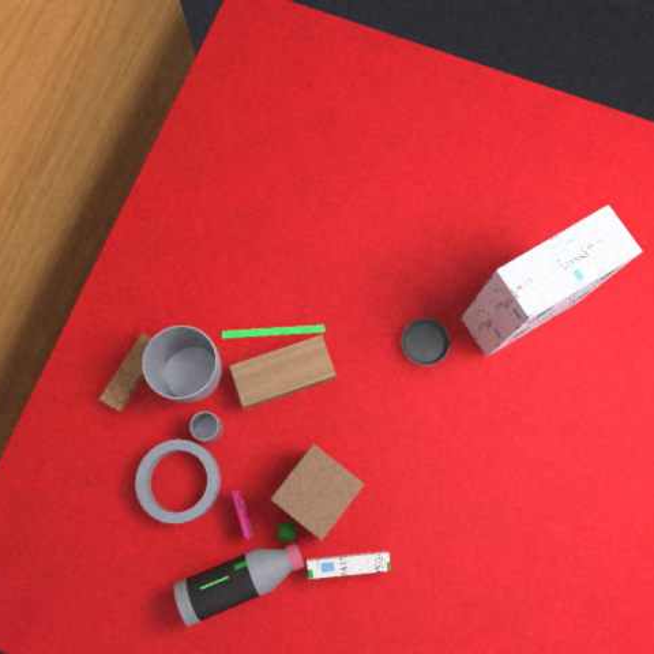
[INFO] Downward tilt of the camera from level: 76 deg
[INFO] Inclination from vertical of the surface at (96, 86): 0 deg
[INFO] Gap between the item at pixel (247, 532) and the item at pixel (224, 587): 1.4 centimeters
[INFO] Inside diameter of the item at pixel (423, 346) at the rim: 6.0 centimeters
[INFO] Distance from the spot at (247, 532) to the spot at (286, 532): 4.8 centimeters
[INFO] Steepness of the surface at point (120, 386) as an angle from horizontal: 0 deg
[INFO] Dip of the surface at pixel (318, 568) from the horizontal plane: 0 deg
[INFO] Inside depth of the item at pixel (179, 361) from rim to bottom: 7.8 centimeters
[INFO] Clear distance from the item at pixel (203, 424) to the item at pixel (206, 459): 0.6 centimeters
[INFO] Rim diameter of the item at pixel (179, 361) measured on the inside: 8.6 centimeters
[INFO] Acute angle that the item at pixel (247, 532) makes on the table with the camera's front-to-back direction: 18 deg
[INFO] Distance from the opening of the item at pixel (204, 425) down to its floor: 3.5 centimeters
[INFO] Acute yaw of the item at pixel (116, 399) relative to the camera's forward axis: 30 deg
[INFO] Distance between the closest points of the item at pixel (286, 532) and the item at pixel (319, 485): 0.8 centimeters
